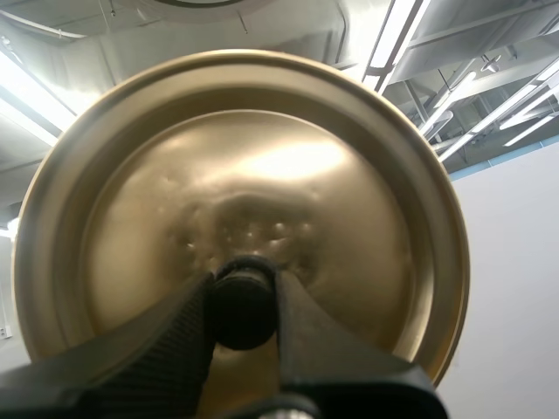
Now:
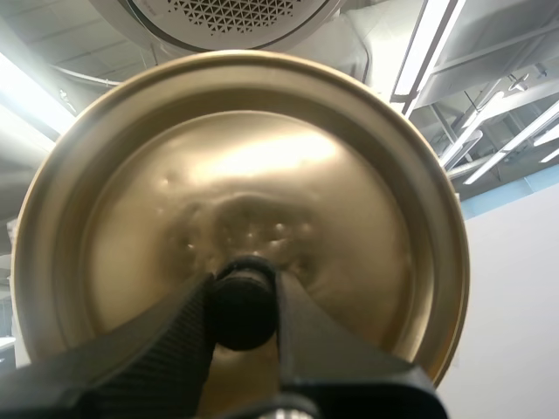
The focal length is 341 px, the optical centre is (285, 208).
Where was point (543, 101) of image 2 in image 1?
[511, 85]
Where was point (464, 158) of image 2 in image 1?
[433, 138]
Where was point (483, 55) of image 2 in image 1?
[459, 32]
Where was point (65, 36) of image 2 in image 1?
out of view
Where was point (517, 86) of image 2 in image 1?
[489, 68]
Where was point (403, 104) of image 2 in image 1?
[378, 78]
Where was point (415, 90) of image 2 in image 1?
[390, 63]
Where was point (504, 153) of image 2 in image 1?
[471, 135]
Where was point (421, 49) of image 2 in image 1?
[399, 19]
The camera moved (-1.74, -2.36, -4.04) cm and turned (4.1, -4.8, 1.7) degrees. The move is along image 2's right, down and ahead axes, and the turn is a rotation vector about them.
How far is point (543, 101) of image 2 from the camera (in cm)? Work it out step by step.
Match in image 1: (511, 85)
Lens distortion: small
Corrected for the turn = (511, 85) rotated by (-4.1, 4.8, -1.7) degrees = (545, 98)
Shift in y = 98 − 101 = -3 px, too small to triangulate
Depth ≈ 432.8 cm
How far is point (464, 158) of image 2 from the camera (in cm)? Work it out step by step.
Match in image 1: (433, 138)
Lens distortion: small
Corrected for the turn = (433, 138) rotated by (-4.1, 4.8, -1.7) degrees = (464, 156)
Shift in y = 156 − 158 = -2 px, too small to triangulate
Depth ≈ 527.0 cm
